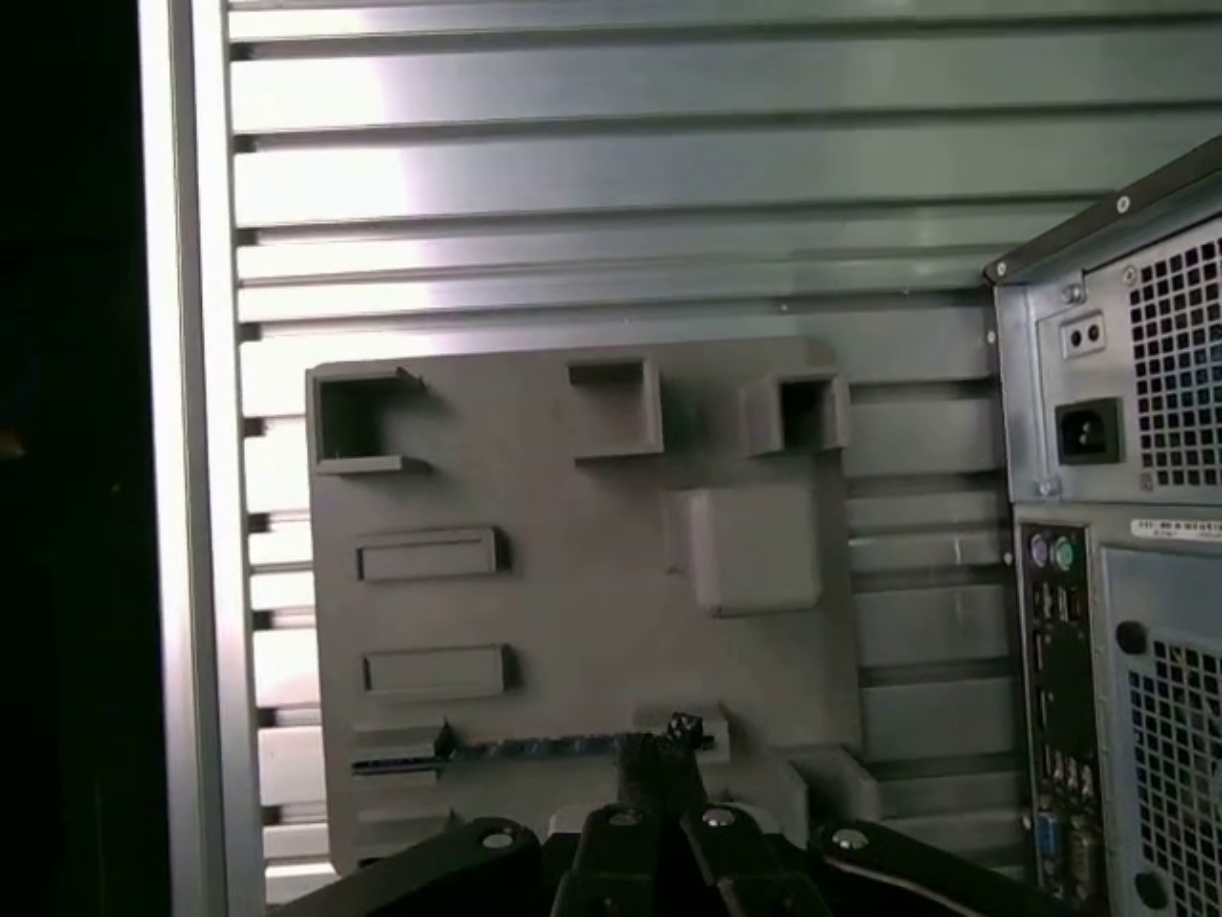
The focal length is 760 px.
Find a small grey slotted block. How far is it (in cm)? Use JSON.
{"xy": [745, 543], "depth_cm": 16.9}
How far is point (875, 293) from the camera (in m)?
0.320
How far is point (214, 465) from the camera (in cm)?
30.7
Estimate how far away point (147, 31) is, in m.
0.311
